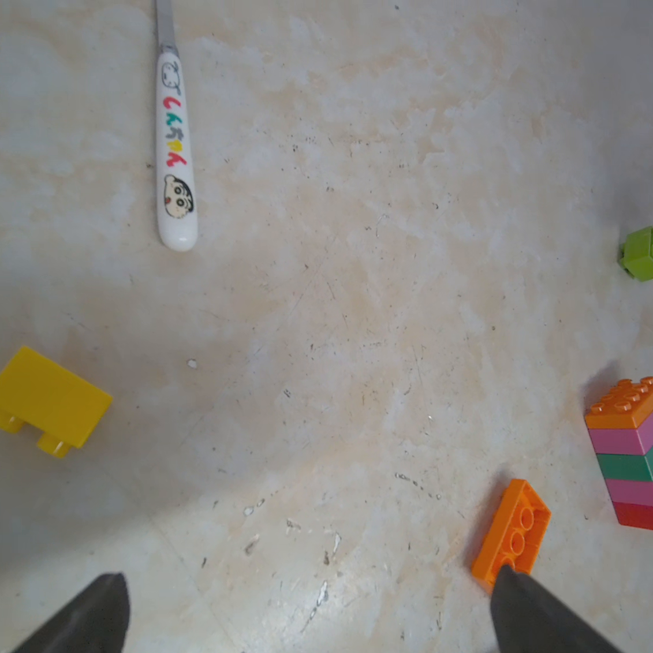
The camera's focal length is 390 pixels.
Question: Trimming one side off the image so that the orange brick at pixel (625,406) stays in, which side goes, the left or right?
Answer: left

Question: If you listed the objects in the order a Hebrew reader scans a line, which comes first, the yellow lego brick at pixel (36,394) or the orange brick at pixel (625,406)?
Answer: the orange brick

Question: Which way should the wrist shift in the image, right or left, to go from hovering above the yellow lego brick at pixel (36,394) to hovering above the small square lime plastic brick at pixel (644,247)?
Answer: right

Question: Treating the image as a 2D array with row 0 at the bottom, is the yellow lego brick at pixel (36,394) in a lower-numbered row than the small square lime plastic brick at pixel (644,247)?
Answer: yes

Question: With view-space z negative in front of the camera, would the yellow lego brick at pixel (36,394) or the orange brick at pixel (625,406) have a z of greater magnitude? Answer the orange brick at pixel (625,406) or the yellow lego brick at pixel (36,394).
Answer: the orange brick

